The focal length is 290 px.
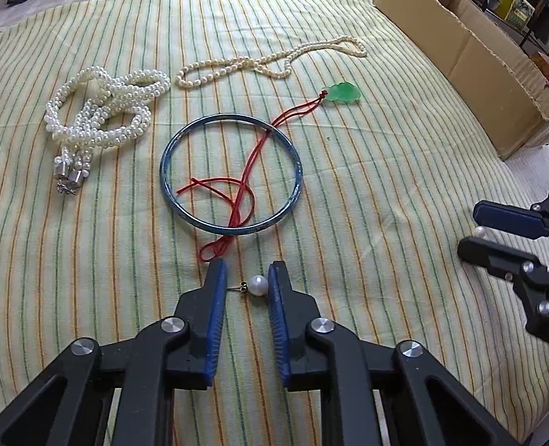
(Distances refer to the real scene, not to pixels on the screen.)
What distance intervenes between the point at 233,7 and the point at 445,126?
8.16 inches

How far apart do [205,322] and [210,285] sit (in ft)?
0.066

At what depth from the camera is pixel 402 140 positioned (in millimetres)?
175

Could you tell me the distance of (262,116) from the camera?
0.158 metres

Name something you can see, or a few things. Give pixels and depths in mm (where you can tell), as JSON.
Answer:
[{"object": "long cream bead strand", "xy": [268, 63]}, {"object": "bunched white pearl necklace", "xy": [102, 111]}, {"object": "green jade pendant", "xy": [344, 94], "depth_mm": 177}, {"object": "small white pearl stud earring", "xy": [258, 285], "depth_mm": 120}, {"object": "thin blue bangle", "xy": [228, 174]}]

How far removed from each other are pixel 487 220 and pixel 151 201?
201mm

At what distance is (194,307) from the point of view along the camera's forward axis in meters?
0.090

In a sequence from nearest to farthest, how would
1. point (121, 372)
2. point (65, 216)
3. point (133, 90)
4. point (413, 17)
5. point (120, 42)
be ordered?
point (121, 372), point (65, 216), point (133, 90), point (120, 42), point (413, 17)

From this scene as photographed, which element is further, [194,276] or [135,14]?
[135,14]

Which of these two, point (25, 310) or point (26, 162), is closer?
point (25, 310)

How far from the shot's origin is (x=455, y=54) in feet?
0.679

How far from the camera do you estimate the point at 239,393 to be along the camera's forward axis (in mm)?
103

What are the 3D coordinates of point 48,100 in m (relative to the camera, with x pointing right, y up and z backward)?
(-0.138, 0.073, -0.130)

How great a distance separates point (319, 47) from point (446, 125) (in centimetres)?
11.9

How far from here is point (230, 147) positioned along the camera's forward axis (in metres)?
0.146

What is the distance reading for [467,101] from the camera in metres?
0.219

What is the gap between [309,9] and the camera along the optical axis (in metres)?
0.231

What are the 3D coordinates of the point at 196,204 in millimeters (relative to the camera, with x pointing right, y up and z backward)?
(-35, 8, -130)
